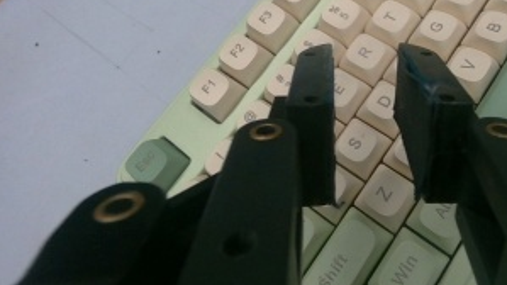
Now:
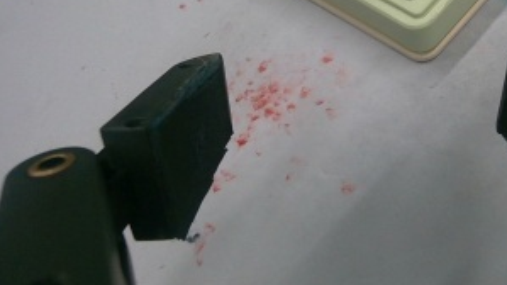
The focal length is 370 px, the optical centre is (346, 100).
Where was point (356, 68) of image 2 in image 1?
out of view
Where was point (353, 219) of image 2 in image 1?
out of view
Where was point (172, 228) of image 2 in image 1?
on the gripper
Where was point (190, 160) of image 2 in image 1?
on the gripper
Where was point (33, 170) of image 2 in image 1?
on the gripper
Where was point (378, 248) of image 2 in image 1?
out of view
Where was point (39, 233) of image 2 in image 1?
on the gripper
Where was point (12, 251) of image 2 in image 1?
on the gripper
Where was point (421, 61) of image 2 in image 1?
out of view
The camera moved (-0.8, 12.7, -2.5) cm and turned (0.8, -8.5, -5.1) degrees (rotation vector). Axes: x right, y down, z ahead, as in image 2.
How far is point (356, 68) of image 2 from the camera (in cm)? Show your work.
Match in image 1: out of view, so can't triangulate
Depth by eye ≈ 15.3 cm
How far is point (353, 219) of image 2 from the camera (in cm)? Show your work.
Match in image 1: out of view, so can't triangulate
Depth by eye ≈ 12.4 cm
